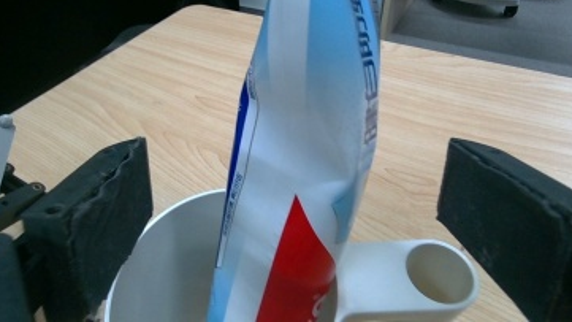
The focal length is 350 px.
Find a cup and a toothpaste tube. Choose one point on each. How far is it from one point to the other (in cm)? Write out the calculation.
Cup: at (408, 279), depth ≈ 10.5 cm
Toothpaste tube: at (306, 122), depth ≈ 8.3 cm
Difference across the image ≈ 5.8 cm
Depth difference = 10.5 - 8.3 = 2.2 cm
Distance = √(difference across the image² + depth difference²) = √(5.8² + 2.2²) = 6.2 cm
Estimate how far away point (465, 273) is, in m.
0.11
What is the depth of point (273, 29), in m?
0.08
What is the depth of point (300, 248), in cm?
9.6
